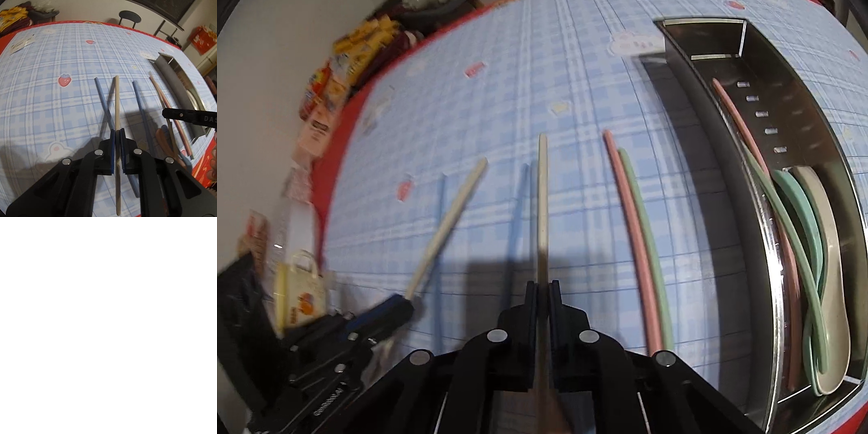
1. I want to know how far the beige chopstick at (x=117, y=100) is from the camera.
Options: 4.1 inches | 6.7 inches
6.7 inches
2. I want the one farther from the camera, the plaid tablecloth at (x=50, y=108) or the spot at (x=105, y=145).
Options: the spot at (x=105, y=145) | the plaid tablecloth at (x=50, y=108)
the plaid tablecloth at (x=50, y=108)
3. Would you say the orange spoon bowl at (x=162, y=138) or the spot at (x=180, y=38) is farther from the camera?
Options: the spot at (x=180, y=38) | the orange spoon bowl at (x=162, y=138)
the spot at (x=180, y=38)
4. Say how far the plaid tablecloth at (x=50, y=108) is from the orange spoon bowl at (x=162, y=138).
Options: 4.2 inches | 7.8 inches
7.8 inches
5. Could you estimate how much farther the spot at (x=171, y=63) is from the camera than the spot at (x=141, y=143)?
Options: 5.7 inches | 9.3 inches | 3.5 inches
5.7 inches
